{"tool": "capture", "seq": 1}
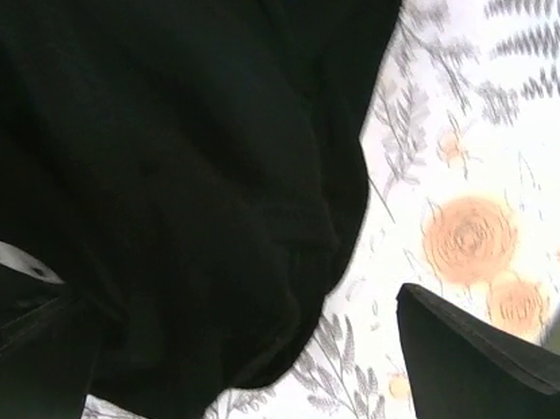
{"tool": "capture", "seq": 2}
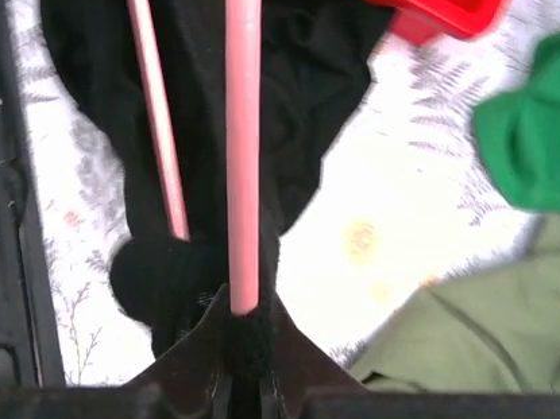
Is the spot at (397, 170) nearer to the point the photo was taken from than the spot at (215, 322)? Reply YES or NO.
NO
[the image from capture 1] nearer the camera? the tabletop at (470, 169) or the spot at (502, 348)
spot at (502, 348)
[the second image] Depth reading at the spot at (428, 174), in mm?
428
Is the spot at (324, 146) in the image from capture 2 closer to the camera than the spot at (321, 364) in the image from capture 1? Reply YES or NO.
NO
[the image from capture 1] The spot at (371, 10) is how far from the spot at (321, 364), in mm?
159
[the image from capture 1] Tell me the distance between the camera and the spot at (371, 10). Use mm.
218
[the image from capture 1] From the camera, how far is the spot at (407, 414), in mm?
258
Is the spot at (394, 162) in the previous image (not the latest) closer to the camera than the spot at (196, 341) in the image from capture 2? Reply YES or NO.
NO
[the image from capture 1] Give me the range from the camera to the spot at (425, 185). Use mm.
243
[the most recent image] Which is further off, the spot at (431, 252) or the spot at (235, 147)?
spot at (431, 252)
